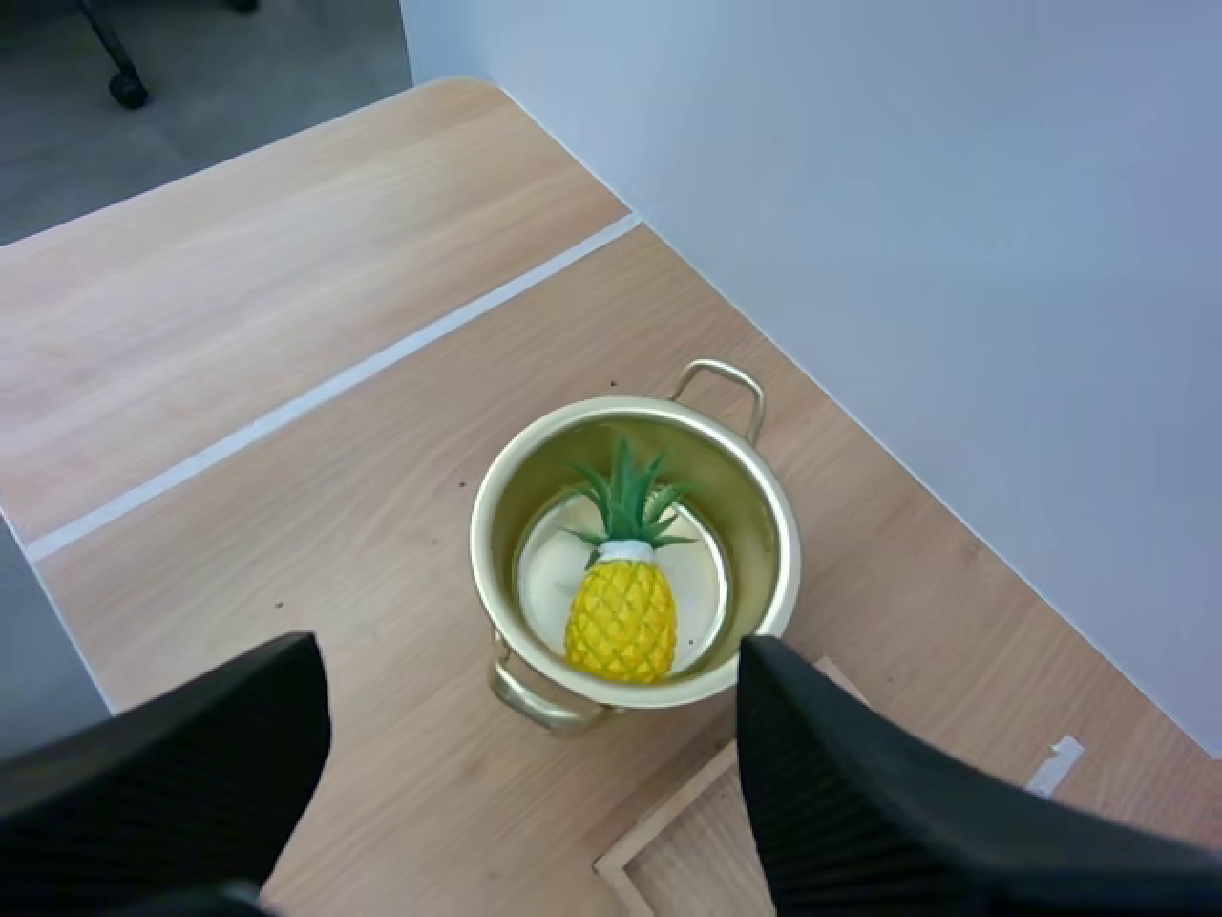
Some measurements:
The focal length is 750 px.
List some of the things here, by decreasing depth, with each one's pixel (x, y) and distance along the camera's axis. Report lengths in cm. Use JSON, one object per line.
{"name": "gold metal pot", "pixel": [743, 522], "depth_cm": 40.7}
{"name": "wooden tray", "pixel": [694, 853], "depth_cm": 36.0}
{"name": "yellow toy pineapple", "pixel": [623, 619], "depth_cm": 35.9}

